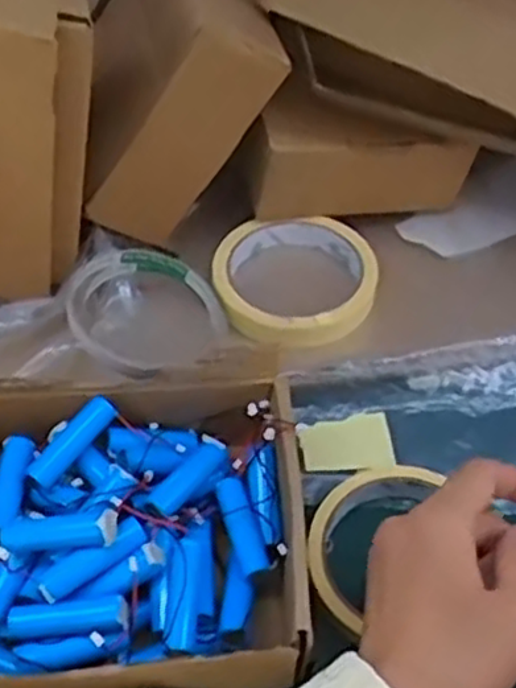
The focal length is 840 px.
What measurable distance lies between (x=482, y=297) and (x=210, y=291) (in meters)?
0.176

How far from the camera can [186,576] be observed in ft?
1.217

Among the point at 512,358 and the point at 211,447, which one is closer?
the point at 211,447

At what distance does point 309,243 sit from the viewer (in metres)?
0.527

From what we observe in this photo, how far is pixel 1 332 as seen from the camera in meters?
0.463

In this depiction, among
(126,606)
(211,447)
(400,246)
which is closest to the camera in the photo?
(126,606)

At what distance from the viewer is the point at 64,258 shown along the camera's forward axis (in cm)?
46.8

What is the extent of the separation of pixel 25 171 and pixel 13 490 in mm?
159

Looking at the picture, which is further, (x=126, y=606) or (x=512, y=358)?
(x=512, y=358)

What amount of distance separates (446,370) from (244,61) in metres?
0.200

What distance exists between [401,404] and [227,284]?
119mm

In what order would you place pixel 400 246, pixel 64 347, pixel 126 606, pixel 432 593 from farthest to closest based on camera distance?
pixel 400 246, pixel 64 347, pixel 126 606, pixel 432 593

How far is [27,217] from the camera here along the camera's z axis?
0.441 meters

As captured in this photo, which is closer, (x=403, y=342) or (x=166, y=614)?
(x=166, y=614)

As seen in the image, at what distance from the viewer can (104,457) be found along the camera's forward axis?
40.6 centimetres

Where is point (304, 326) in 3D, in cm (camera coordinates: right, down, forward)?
(2.6, -0.9, 46.6)

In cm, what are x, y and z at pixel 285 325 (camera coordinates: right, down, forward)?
(1.5, -1.0, 46.8)

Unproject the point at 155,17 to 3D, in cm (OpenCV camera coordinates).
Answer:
(-5.9, -18.6, 48.3)

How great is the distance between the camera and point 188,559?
37.7 centimetres

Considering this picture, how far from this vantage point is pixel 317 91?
1.538 ft

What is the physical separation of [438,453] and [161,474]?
0.156 metres

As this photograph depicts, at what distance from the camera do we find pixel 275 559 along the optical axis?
0.377m

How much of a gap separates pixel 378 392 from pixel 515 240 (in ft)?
0.437
